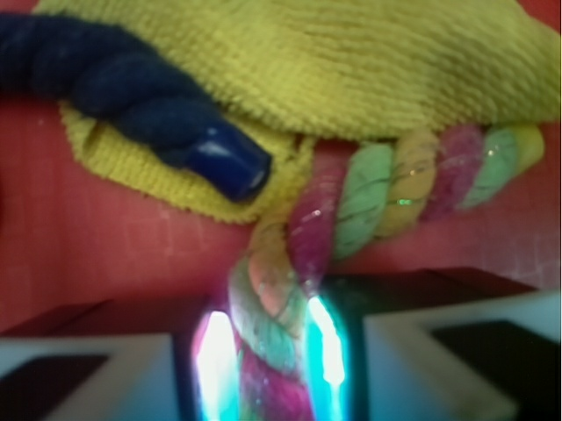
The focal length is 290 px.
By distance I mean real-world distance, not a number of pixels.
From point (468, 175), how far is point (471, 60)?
0.073 ft

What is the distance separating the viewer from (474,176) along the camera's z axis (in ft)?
0.18

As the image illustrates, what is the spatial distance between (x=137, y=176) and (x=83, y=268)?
0.95 inches

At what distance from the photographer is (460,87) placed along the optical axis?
0.05 m

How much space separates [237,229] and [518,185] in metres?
0.07

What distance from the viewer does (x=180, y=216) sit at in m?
0.06

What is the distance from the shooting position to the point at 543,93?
51mm

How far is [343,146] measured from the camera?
0.209 feet

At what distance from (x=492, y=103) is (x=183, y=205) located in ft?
0.22

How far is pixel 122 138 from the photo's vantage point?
6.1 centimetres

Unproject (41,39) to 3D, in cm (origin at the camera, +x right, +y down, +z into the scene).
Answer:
(-4.2, -3.3, 4.9)

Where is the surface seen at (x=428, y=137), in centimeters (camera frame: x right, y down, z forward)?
(3.2, -1.6, 5.7)

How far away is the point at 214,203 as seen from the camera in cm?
6.2

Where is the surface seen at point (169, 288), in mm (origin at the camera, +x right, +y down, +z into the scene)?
(-22, 16, 64)

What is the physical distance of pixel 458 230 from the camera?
0.07 meters

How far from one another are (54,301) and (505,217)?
0.355 feet

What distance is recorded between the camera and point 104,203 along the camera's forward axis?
0.06 metres

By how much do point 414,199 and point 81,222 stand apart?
7.0 cm
